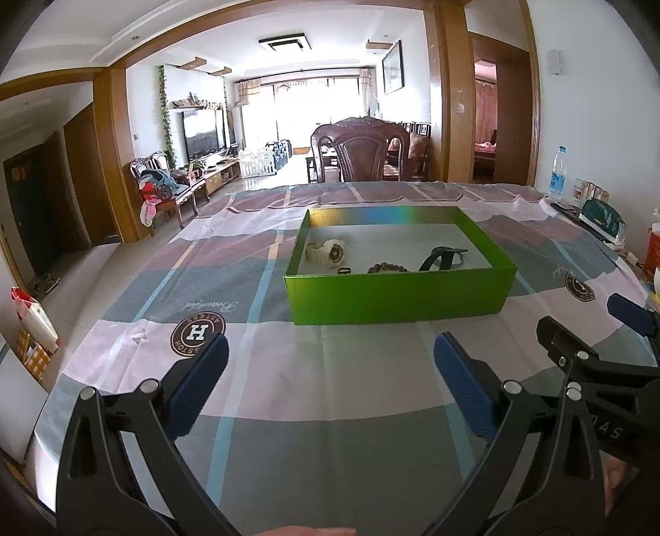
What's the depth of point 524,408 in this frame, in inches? Estimated at 1.9 in.
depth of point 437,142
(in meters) That's 2.123 m.
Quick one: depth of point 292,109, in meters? Around 4.952 m.
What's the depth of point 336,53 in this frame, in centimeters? Its depth is about 376.2 cm.
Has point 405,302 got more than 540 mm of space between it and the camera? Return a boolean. false
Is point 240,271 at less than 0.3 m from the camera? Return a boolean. false
